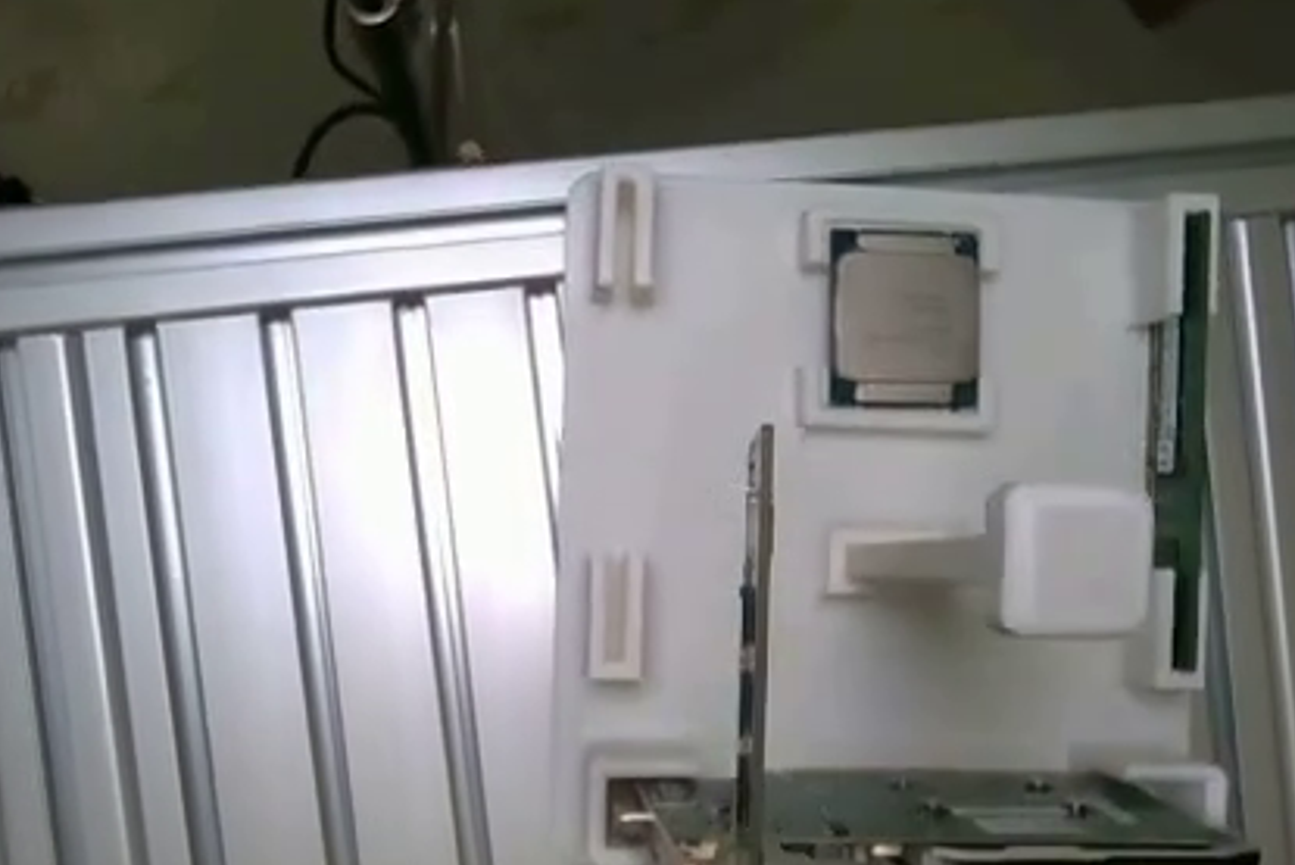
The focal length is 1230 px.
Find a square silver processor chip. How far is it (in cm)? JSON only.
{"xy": [900, 288], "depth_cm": 35.6}
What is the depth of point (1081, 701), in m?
0.374
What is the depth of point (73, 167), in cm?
117.9
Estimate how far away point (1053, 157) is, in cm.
38.0
